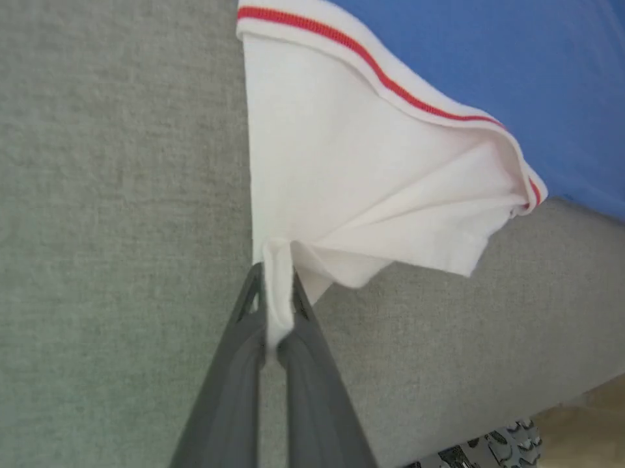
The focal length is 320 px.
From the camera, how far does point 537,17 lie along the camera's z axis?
0.648 ft

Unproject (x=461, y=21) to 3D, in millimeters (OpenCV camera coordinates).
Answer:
(76, -109, 165)

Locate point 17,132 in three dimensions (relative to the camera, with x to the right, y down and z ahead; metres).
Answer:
(-0.082, -0.028, 0.080)

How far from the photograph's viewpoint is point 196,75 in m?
0.102

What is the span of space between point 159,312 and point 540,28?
0.262 meters

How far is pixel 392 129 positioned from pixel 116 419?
5.83 inches

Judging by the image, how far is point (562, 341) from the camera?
9.12 inches

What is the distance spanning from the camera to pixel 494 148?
0.168 m

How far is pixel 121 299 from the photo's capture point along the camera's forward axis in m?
0.094

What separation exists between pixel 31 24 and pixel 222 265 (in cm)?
9.2

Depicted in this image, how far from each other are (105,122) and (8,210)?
3.6 cm

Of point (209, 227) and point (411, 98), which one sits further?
point (411, 98)

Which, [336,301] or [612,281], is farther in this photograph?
[612,281]

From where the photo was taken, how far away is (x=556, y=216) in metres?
0.212

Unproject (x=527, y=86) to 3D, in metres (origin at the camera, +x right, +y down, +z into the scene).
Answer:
(0.127, -0.088, 0.195)

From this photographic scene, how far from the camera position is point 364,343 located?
0.485ft

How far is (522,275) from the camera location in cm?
19.8

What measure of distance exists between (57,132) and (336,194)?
0.094 meters

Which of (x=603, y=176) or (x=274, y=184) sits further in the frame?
(x=603, y=176)

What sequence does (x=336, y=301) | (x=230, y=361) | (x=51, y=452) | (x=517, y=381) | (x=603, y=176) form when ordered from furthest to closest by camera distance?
(x=603, y=176)
(x=517, y=381)
(x=336, y=301)
(x=51, y=452)
(x=230, y=361)

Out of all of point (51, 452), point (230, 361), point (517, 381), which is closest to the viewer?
point (230, 361)

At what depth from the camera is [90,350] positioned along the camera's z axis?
0.298 feet

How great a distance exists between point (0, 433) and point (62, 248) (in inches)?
2.17
